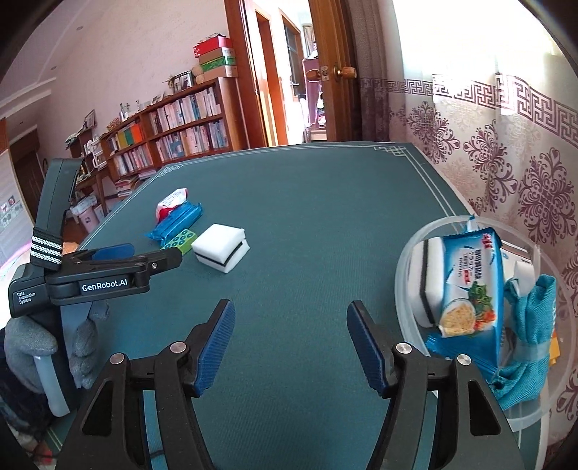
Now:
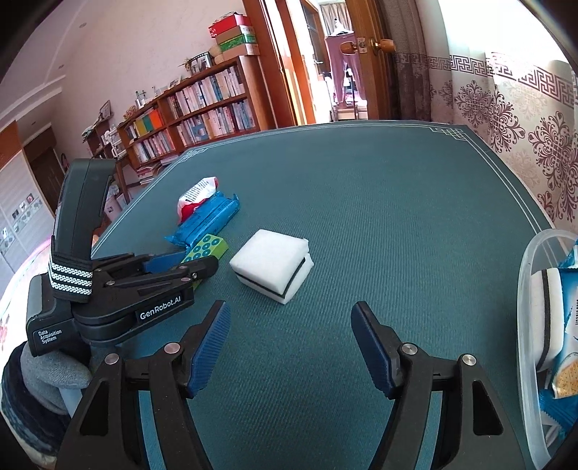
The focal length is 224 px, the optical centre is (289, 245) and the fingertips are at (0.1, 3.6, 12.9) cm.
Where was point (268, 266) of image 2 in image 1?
[216, 244]
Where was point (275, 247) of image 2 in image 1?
[221, 232]
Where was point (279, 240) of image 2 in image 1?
[224, 229]
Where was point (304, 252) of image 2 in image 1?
[241, 238]
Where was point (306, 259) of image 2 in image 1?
[243, 243]
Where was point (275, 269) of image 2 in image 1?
[220, 245]
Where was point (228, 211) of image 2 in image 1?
[193, 215]
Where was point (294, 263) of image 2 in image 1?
[233, 244]
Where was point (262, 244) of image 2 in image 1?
[213, 231]
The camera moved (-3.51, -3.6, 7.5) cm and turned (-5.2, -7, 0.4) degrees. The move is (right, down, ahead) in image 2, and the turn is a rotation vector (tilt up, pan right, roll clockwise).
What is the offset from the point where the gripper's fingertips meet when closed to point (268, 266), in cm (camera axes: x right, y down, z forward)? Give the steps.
In image 1: (216, 244)
Lens distortion: small
Without the rotation = (216, 244) rotated by (5.2, 7, -0.4) degrees = (245, 224)
Disparity in y = 224 - 266 = -42 px
Pixels from centre = 224 - 245 = -21 px
Depth = (focal length * move down - pixels from centre * move ahead) / disparity = (224 * (-3.6) - (-21) * 7.5) / (-42) = (-806.4 - (-157.5)) / (-42) = -648.9 / (-42) = 15.4 cm
Right of the camera = (x - centre x) * depth / focal length = (268 - 289) * 15.4 / 224 = -1.4 cm
Down from the camera = (y - centre y) * depth / focal length = (266 - 245) * 15.4 / 224 = 1.4 cm
From the fingertips = (right, down, depth) - fingertips = (-1.4, 1.4, 15.4) - (0.1, 3.6, 12.9) = (-1.5, -2.2, 2.5) cm
Is that point where the fingertips would close? no
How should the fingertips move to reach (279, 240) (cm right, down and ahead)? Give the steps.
In image 1: (224, 229)
Lens distortion: small
Without the rotation = (224, 229) rotated by (5.2, 7, -0.4) degrees = (252, 209)
Disparity in y = 209 - 240 = -31 px
Pixels from centre = 209 - 245 = -36 px
Depth = (focal length * move down - pixels from centre * move ahead) / disparity = (224 * (-3.6) - (-36) * 7.5) / (-31) = (-806.4 - (-270)) / (-31) = -536.4 / (-31) = 17.3 cm
Right of the camera = (x - centre x) * depth / focal length = (279 - 289) * 17.3 / 224 = -0.8 cm
Down from the camera = (y - centre y) * depth / focal length = (240 - 245) * 17.3 / 224 = -0.4 cm
From the fingertips = (right, down, depth) - fingertips = (-0.8, -0.4, 17.3) - (0.1, 3.6, 12.9) = (-0.9, -4.0, 4.4) cm
Is that point where the fingertips would close? no
